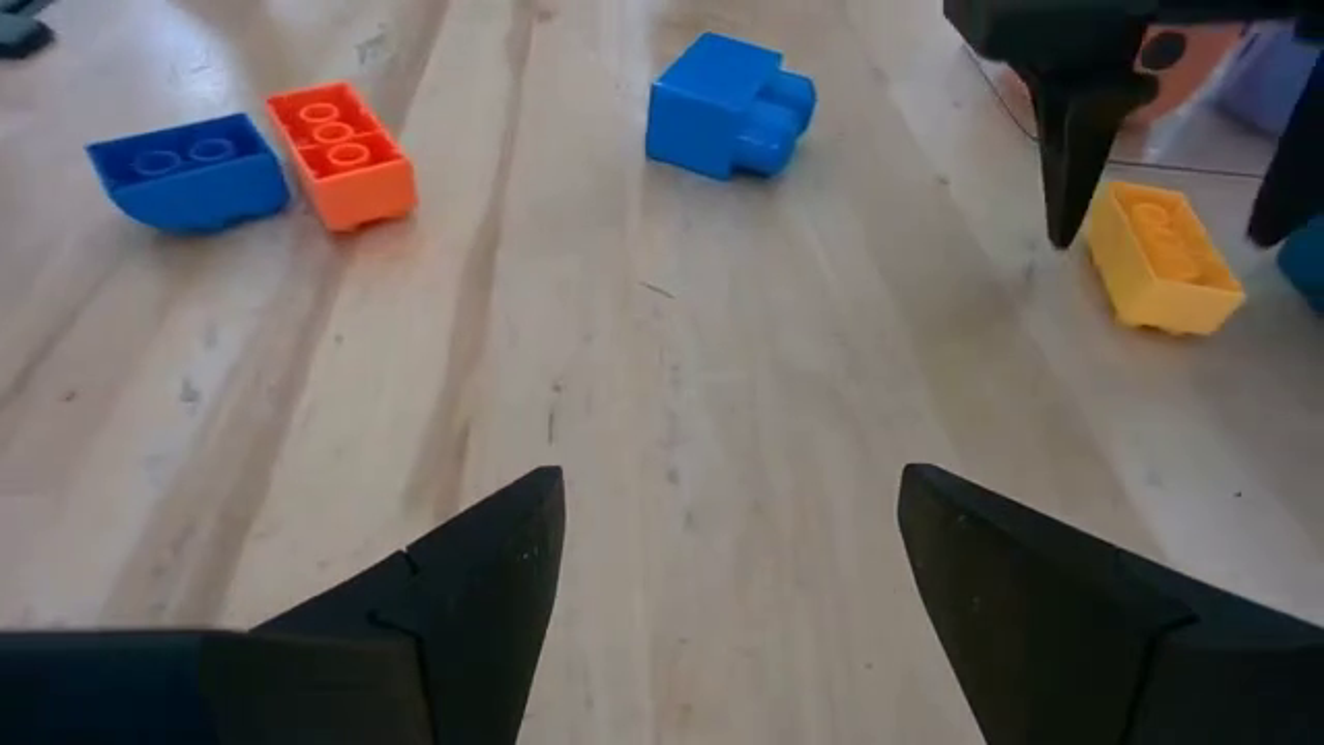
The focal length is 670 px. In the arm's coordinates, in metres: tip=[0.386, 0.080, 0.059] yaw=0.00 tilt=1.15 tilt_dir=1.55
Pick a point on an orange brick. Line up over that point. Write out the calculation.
Orange brick: pixel (342, 150)
Going straight down, the gripper lands at: (697, 648)
Gap right in the image ≈ -0.122 m
Gap up in the image ≈ 0.156 m
Image right, in the arm's axes = (cos(yaw), sin(yaw)) = (cos(0.00), sin(0.00)) = (1.000, 0.000)
Image up, in the arm's axes = (-sin(yaw), cos(yaw)) = (0.000, 1.000)
Move = gap right × image right + gap up × image up = -0.122 × (1.000, 0.000) + 0.156 × (0.000, 1.000) = (-0.122, 0.156) m
Target = tip + move = (0.386, 0.080) + (-0.122, 0.156) = (0.264, 0.236) m
Distance to move = √((-0.122)² + 0.156²) = 0.198 m
Lined up before the move (within 0.02 m)? 0.198 ≥ 0.02, so no
